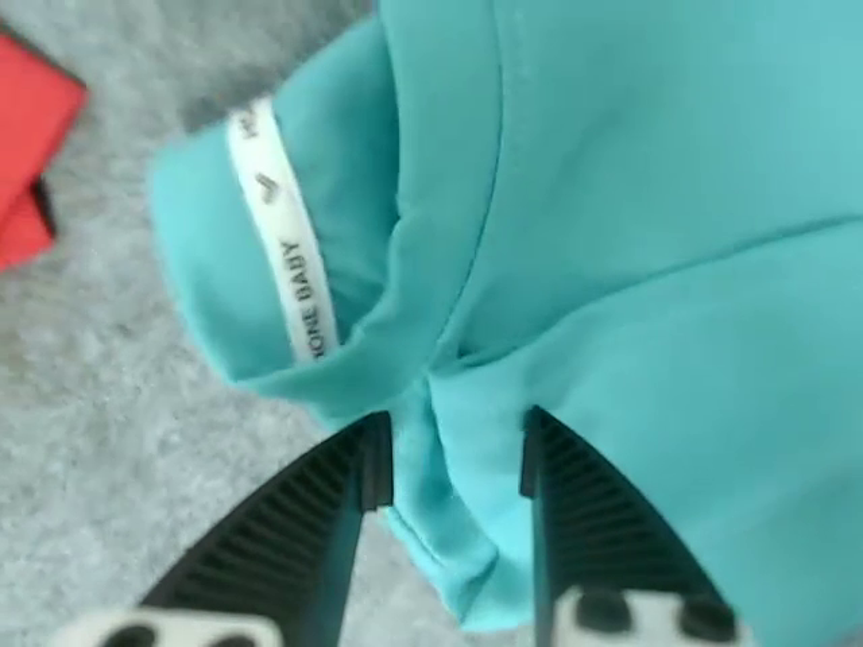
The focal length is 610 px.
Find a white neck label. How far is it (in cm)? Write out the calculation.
Pixel: (291, 258)
Edge pixels: (261, 237), (311, 221)
Size in pixels = √((311 - 261)² + (237 - 221)²) = 52 px
Actual size ≈ 1.1 cm
Depth = focal length · actual size / size in pixels = 610 · 1.1 / 52 = 12.9 cm
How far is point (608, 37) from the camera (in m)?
0.116
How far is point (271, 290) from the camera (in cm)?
12.3
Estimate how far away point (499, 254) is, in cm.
12.3
